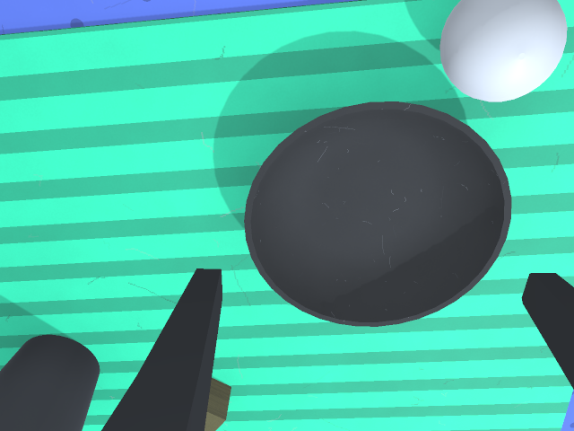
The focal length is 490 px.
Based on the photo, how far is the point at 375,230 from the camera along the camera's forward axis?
0.25 metres

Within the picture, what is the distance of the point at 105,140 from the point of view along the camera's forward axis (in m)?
0.23

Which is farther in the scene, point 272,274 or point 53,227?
point 53,227

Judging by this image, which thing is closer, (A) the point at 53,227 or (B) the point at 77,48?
(B) the point at 77,48

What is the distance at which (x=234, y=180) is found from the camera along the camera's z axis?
0.24 meters

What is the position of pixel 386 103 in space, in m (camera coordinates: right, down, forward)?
(0.038, -0.043, 0.188)

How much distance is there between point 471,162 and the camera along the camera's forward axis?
212mm

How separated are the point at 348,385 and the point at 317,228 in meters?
0.12

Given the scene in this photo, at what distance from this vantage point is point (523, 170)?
0.23m

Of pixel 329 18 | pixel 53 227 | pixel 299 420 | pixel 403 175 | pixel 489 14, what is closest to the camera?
pixel 489 14

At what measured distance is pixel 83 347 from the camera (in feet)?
0.99

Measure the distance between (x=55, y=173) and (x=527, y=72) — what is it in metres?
0.21

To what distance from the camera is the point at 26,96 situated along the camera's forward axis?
0.22 metres

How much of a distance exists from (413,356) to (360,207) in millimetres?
113

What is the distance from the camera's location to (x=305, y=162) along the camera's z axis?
225 mm

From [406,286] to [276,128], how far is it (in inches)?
4.11

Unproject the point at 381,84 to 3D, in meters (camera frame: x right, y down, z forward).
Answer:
(0.041, -0.057, 0.212)
